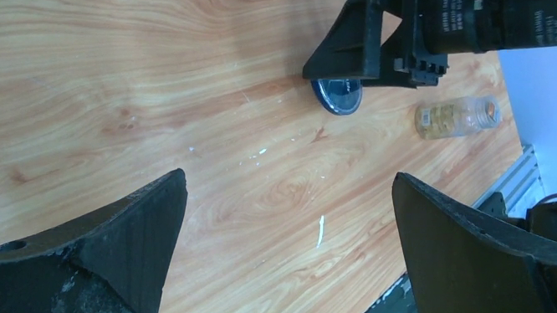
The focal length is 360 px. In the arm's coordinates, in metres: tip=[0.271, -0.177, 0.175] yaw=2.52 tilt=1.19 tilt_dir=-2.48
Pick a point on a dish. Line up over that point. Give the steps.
Dish: pixel (337, 94)
Spot straight below the gripper: (164, 192)
Error right in the picture: about 0.145 m
Error up in the picture: about 0.100 m
Picture right, in the arm's axes = (cos(yaw), sin(yaw)) = (cos(2.52), sin(2.52)) = (-0.813, 0.582)
Picture up, in the arm's axes = (-sin(yaw), cos(yaw)) = (-0.582, -0.813)
Move = error right * picture right + error up * picture up = 0.145 * (-0.813, 0.582) + 0.100 * (-0.582, -0.813) = (-0.176, 0.003) m
Target = tip + move = (0.271, -0.177) + (-0.176, 0.003) = (0.095, -0.174) m
Length of the move = sqrt((-0.176)^2 + 0.003^2) = 0.176 m
Lined up before the move (within 0.02 m)? 0.176 >= 0.02, so no
